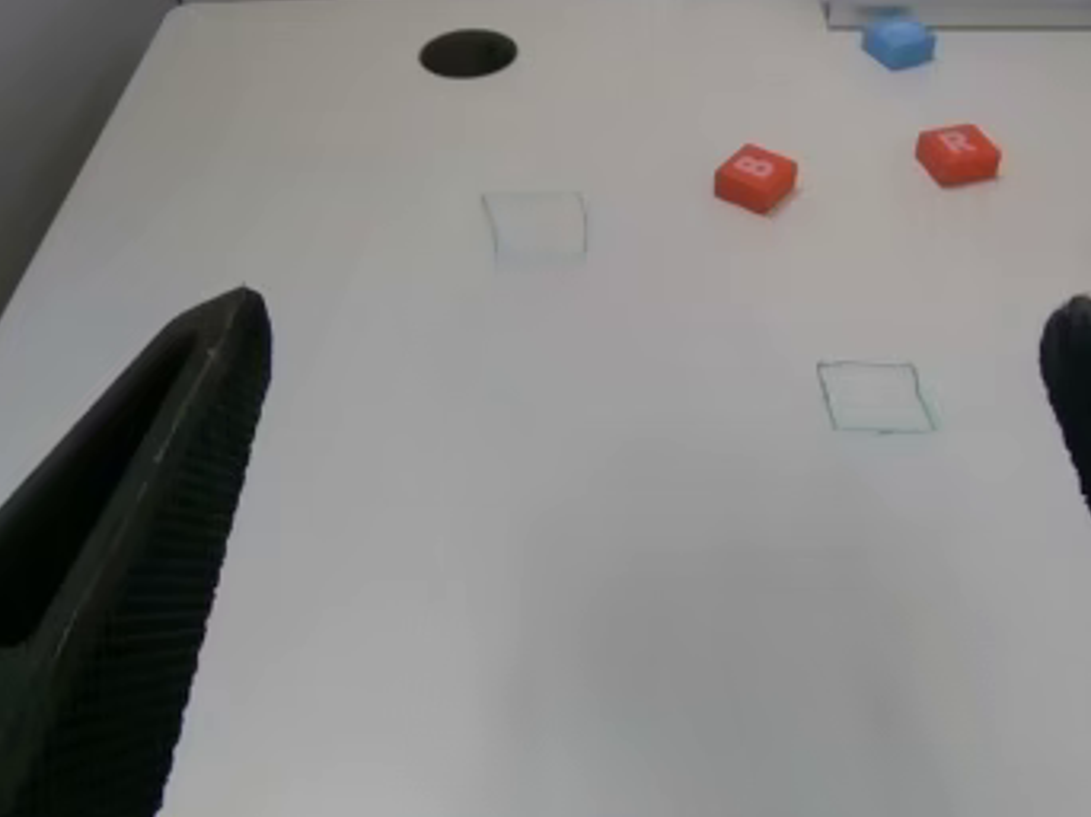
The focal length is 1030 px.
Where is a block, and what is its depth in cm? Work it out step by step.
Position in the image: (958, 154)
Endpoints: (920, 161), (996, 148)
Apparent span = √((996 − 920)² + (161 − 148)²) = 77 px
Real span ≈ 3.6 cm
Depth = focal length × real span ÷ apparent span = 1030 × 3.6 ÷ 77 = 48.2 cm
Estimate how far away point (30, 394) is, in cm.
43.3
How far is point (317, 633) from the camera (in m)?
0.348
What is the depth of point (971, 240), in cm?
48.5
